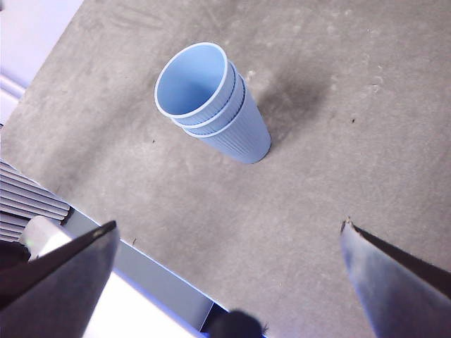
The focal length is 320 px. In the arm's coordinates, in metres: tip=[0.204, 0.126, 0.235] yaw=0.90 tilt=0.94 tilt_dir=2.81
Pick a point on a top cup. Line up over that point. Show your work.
Top cup: at (194, 84)
Where the gripper would land: (323, 295)
Offset right in the image: about -0.087 m
Offset up in the image: about 0.201 m
Image right, in the arm's axes = (cos(yaw), sin(yaw)) = (cos(0.90), sin(0.90)) = (0.622, 0.783)
Image up, in the arm's axes = (-sin(yaw), cos(yaw)) = (-0.783, 0.622)
Move = offset right * image right + offset up * image up = -0.087 * (0.622, 0.783) + 0.201 * (-0.783, 0.622) = (-0.211, 0.057) m
Goal = tip + move = (0.204, 0.126) + (-0.211, 0.057) = (-0.007, 0.183) m
Distance to move = sqrt((-0.211)^2 + 0.057^2) = 0.219 m
Already lined up (within 0.02 m)? 0.219 >= 0.02, so no
